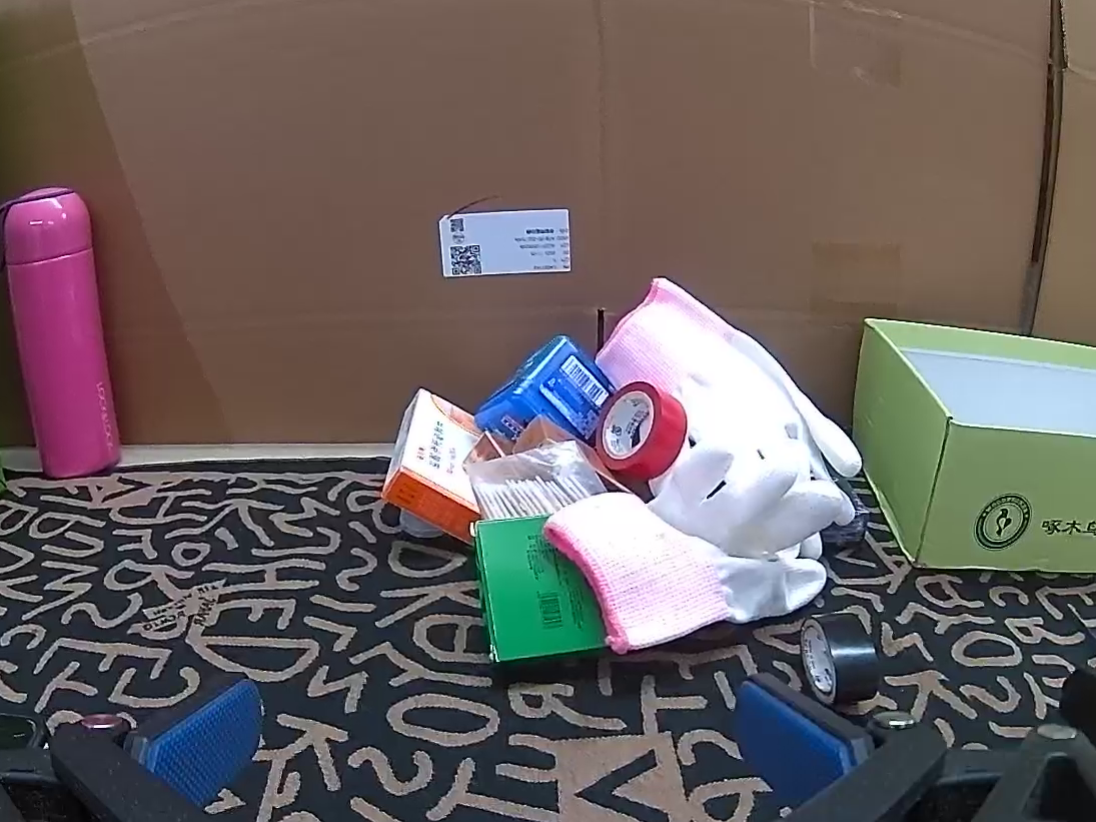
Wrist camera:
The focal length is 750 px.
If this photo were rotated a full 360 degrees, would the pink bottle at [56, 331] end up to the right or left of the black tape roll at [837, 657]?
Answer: left
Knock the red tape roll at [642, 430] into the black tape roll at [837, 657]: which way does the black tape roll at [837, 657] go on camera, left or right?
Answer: right
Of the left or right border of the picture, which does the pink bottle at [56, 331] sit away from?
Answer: right
